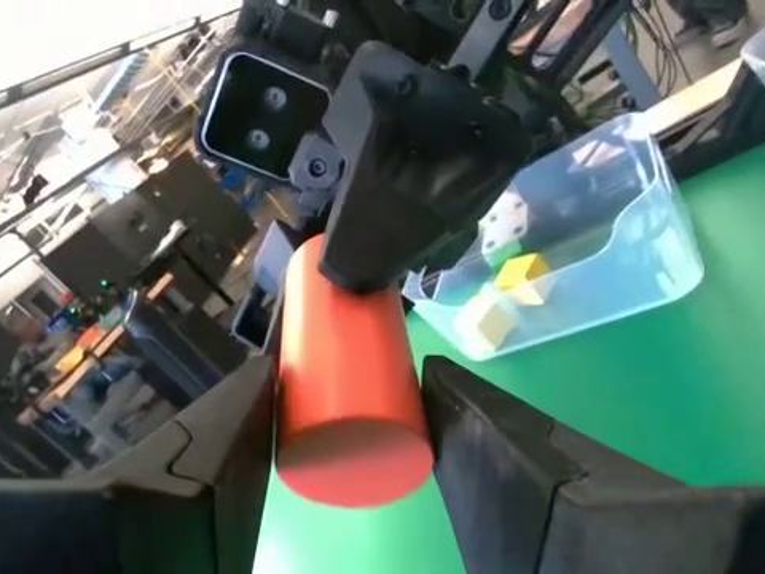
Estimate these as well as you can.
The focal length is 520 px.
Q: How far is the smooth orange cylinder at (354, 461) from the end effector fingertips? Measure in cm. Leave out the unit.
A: 1.9
